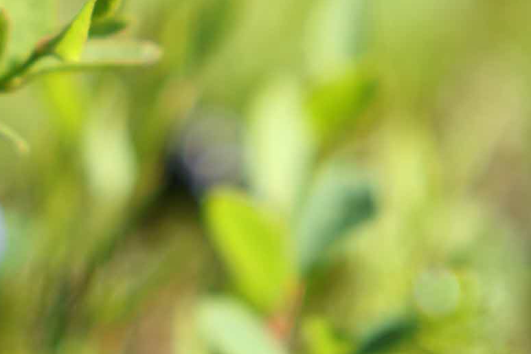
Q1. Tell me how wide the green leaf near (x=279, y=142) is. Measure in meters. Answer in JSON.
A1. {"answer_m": 0.006}

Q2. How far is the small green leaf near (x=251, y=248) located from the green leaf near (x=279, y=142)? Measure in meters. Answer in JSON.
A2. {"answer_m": 0.014}

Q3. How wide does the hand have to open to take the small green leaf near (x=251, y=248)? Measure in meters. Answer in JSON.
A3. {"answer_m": 0.006}

